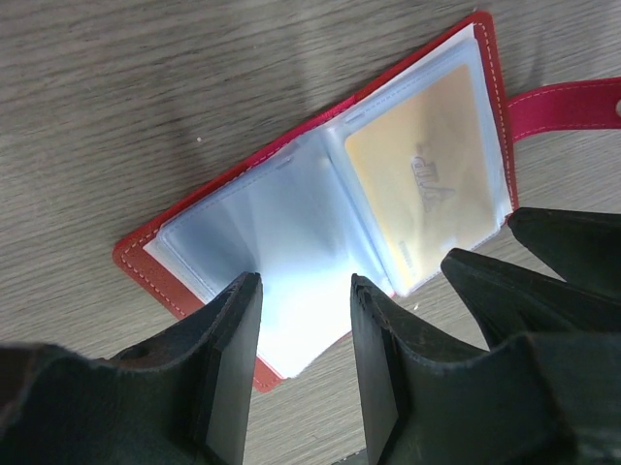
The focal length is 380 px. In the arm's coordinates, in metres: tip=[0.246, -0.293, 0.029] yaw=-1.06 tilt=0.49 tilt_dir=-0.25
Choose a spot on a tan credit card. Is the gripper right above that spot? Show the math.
Tan credit card: pixel (417, 157)
Going straight down, the gripper lands at: (296, 271)
Offset right in the image ≈ 0.049 m
Offset up in the image ≈ 0.044 m
Image right, in the arm's axes = (cos(yaw), sin(yaw)) = (cos(-1.06), sin(-1.06)) = (0.489, -0.872)
Image up, in the arm's axes = (-sin(yaw), cos(yaw)) = (0.872, 0.489)
Move = offset right × image right + offset up × image up = 0.049 × (0.489, -0.872) + 0.044 × (0.872, 0.489) = (0.062, -0.021) m
New position = tip + move = (0.246, -0.293) + (0.062, -0.021) = (0.308, -0.314) m
Length of the move = √(0.062² + (-0.021)²) = 0.065 m
Lined up (within 0.02 m)? 0.065 ≥ 0.02, so no
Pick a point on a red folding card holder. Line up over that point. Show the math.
Red folding card holder: pixel (574, 106)
Going straight down, the gripper lands at: (296, 271)
Offset right in the image ≈ 0.111 m
Offset up in the image ≈ 0.061 m
Image right, in the arm's axes = (cos(yaw), sin(yaw)) = (cos(-1.06), sin(-1.06)) = (0.489, -0.872)
Image up, in the arm's axes = (-sin(yaw), cos(yaw)) = (0.872, 0.489)
Move = offset right × image right + offset up × image up = 0.111 × (0.489, -0.872) + 0.061 × (0.872, 0.489) = (0.107, -0.067) m
New position = tip + move = (0.246, -0.293) + (0.107, -0.067) = (0.353, -0.360) m
Length of the move = √(0.107² + (-0.067)²) = 0.126 m
Already lined up (within 0.02 m)? 0.126 ≥ 0.02, so no
